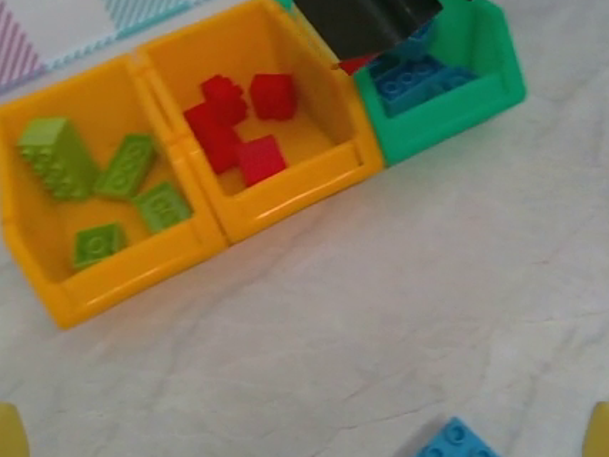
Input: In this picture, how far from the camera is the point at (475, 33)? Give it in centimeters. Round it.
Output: 42 centimetres
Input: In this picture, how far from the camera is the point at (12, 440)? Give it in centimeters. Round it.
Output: 9 centimetres
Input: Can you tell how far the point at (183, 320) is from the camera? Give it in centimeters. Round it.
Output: 37 centimetres
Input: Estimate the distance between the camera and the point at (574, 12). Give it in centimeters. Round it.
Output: 50 centimetres
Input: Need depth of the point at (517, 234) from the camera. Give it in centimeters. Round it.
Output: 37 centimetres
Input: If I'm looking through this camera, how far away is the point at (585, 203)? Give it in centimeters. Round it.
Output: 38 centimetres
